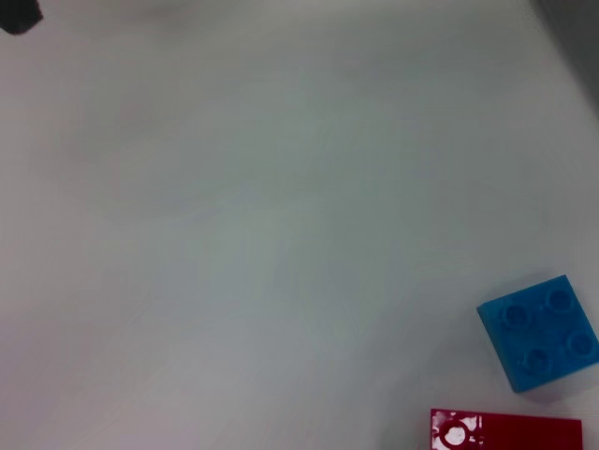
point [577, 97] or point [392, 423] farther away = Point [577, 97]
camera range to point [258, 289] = 8.5in
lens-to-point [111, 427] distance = 8.0in
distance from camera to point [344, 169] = 9.0in
